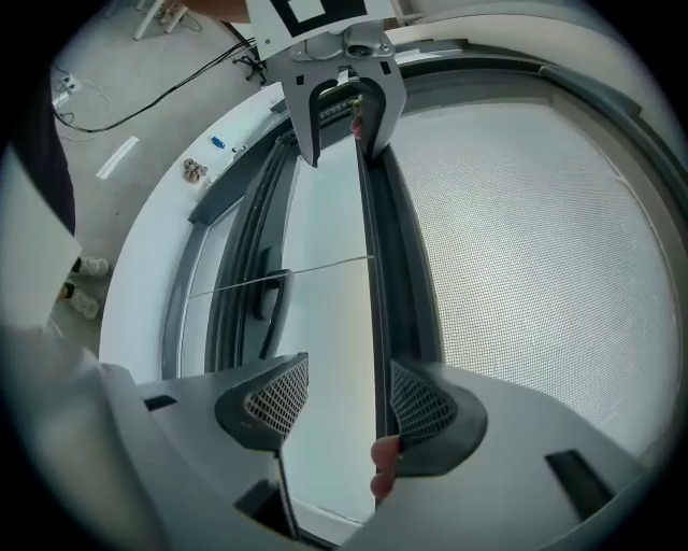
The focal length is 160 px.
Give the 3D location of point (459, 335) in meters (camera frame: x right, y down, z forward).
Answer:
(0.114, 0.061, 0.141)

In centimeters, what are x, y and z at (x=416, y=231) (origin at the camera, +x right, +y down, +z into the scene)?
(5.2, -3.3, 11.6)

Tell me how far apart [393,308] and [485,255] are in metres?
0.136

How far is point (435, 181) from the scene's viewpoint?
204 millimetres

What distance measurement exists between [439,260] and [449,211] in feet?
0.239

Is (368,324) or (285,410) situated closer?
(285,410)

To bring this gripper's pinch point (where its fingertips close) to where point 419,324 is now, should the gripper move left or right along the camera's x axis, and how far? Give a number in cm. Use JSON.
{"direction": "right", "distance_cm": 5.6}

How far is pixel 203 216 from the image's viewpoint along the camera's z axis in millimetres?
615

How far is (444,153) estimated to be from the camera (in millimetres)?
211

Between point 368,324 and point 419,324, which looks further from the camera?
point 368,324

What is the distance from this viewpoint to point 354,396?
6.47 inches

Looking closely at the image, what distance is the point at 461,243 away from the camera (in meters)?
0.166

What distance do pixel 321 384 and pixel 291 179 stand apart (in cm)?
43.0

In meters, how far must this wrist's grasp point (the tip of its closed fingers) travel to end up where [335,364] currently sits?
0.100

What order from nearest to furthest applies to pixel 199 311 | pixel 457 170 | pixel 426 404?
pixel 426 404 → pixel 457 170 → pixel 199 311

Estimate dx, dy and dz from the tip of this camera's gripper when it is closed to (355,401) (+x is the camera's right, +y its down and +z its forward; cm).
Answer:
(1.6, 9.5, 5.5)

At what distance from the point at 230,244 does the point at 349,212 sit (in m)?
0.223

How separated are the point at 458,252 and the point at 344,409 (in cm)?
23.0

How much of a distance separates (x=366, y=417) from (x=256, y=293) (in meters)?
0.221

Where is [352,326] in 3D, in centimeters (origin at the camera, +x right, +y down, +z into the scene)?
(0.5, 6.3, 19.5)

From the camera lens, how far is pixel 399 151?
25.3 cm

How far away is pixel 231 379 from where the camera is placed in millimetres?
54

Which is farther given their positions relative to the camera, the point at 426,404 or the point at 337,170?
the point at 337,170

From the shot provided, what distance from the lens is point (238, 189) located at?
1.722 ft

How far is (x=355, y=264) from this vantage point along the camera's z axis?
8.74 inches

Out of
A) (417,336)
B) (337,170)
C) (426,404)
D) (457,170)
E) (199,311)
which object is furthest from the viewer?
(199,311)

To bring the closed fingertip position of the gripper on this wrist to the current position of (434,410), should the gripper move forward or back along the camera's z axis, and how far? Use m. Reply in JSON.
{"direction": "back", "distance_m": 0.052}
